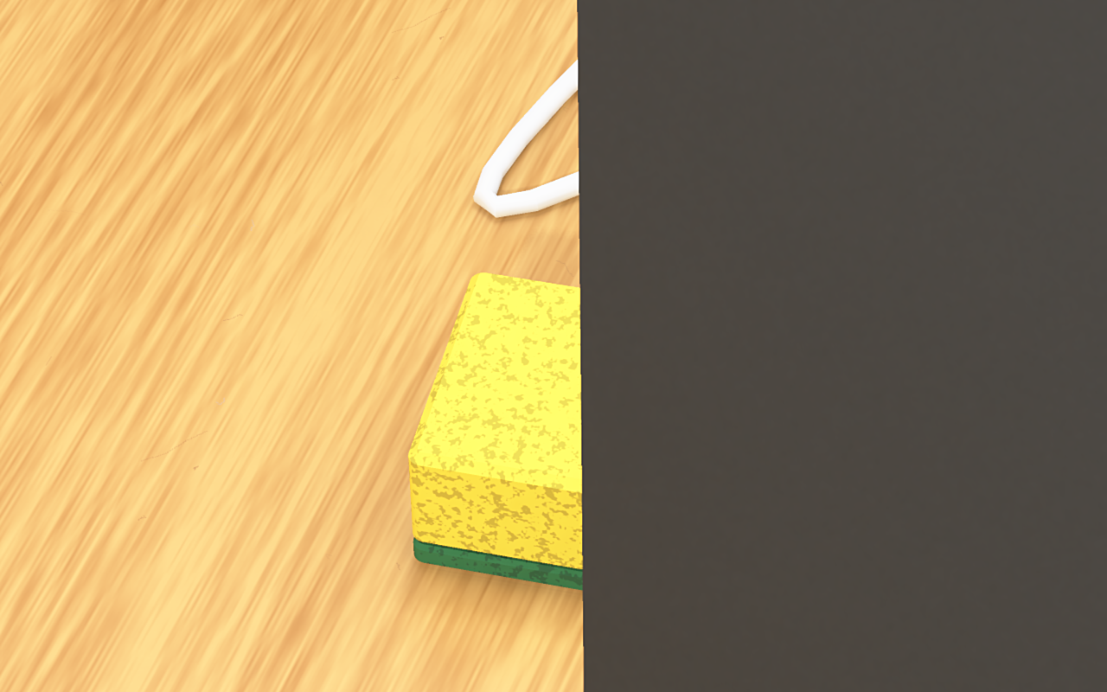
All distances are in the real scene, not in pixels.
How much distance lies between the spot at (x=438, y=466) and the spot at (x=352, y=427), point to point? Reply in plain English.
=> A string stretched from the spot at (x=438, y=466) to the spot at (x=352, y=427) would measure 58 millimeters.
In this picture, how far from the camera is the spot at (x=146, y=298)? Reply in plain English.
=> The depth of the spot at (x=146, y=298) is 929 millimeters.
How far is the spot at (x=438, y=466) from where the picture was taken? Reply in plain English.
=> The spot at (x=438, y=466) has a depth from the camera of 846 millimeters.
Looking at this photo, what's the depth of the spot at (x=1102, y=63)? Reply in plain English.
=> From the viewpoint of this photo, the spot at (x=1102, y=63) is 456 millimeters away.
